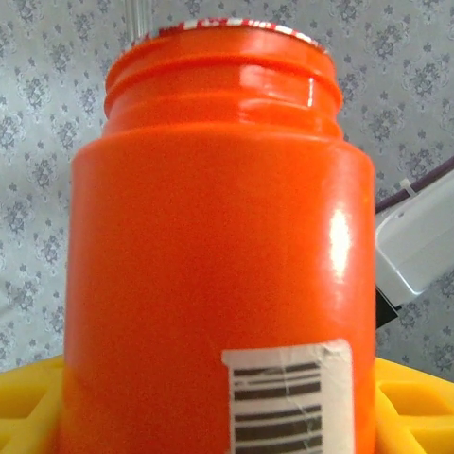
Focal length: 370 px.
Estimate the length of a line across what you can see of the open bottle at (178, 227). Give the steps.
Actual size ≈ 4.9 cm
Edge pixels: (70, 227), (374, 227)
Apparent size = 374 − 70 = 304 px
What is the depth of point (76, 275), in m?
0.056
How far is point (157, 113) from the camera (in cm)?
5.5
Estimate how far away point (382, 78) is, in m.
0.602
